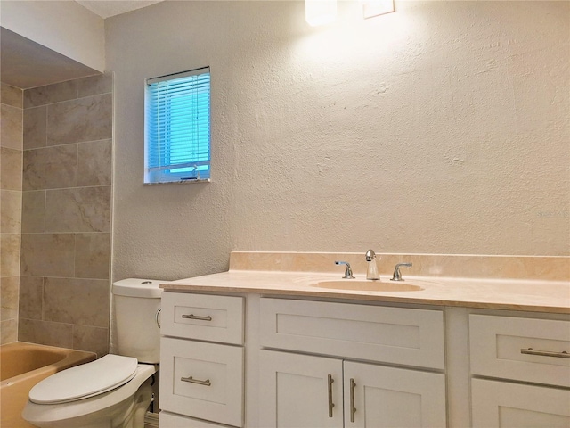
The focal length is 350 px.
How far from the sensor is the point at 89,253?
2012 mm

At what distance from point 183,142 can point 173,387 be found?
1203 millimetres

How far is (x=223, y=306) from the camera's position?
118 centimetres

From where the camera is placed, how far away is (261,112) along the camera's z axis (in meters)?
1.70

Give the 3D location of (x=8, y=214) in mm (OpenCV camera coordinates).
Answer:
(-1689, 3, 2150)

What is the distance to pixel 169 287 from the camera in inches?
49.8

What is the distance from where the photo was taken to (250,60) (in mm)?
1739

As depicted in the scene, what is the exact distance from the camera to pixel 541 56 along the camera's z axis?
1.29 meters

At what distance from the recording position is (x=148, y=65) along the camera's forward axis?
1.97 m

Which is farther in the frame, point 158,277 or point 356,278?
point 158,277

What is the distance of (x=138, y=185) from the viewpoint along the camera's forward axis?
1937 millimetres

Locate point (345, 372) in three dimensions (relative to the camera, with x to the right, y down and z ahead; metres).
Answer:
(0.17, 0.45, 1.01)

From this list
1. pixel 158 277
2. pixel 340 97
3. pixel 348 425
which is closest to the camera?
pixel 348 425

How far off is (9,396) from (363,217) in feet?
5.65

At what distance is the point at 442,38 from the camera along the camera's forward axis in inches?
55.9

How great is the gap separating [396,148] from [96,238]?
5.50 feet

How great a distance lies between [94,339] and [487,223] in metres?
2.04

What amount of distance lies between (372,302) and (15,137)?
7.84ft

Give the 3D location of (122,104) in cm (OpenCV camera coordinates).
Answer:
(-93, -62, 201)

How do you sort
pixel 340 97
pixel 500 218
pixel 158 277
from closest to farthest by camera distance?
pixel 500 218 → pixel 340 97 → pixel 158 277

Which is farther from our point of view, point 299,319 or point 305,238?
point 305,238

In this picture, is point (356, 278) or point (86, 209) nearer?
point (356, 278)

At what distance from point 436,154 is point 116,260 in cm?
172
